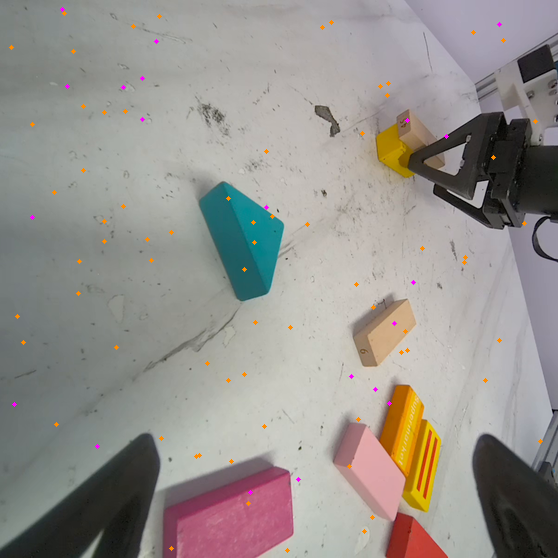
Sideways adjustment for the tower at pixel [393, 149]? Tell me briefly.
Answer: That's 8.0 cm right.
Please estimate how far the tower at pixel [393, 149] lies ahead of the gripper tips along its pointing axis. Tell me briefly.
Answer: 28.0 cm ahead.
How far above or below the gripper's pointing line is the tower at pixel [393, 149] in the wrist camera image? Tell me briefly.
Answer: Shift 5.0 cm up to line up.
